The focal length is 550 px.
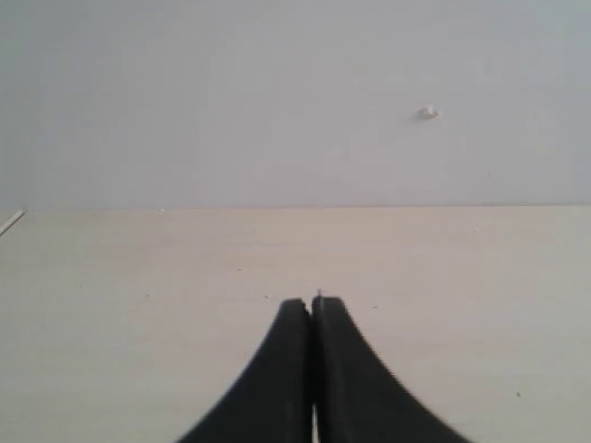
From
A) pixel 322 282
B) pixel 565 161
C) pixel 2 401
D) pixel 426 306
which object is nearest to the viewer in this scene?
pixel 2 401

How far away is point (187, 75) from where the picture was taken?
629 millimetres

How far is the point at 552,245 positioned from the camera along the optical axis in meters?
0.607

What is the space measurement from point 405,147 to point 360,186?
0.076 metres

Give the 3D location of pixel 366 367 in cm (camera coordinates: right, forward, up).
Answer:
(1.1, 8.7, -2.3)

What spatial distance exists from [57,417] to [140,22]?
40.9 cm

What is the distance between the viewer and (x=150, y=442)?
0.379 metres

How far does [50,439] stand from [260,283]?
230 mm

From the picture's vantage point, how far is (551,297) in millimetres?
517

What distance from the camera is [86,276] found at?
0.574 m

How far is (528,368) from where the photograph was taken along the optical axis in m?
0.431

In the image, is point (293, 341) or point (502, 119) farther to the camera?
point (502, 119)

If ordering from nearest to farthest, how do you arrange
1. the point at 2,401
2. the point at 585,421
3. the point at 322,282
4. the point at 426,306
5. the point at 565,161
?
the point at 585,421 → the point at 2,401 → the point at 426,306 → the point at 322,282 → the point at 565,161

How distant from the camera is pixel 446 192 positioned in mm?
698

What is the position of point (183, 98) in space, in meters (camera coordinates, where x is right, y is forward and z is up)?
(-0.133, 0.643, 0.145)

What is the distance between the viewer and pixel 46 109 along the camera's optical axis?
2.149 ft

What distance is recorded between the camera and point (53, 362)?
45.5cm

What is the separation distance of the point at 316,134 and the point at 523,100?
0.806 ft

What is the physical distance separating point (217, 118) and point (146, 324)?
0.270 metres

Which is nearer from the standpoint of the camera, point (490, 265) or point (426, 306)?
point (426, 306)

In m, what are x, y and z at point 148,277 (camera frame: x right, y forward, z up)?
(-0.150, 0.568, -0.057)

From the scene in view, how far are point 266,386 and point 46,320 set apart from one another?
48.3 centimetres
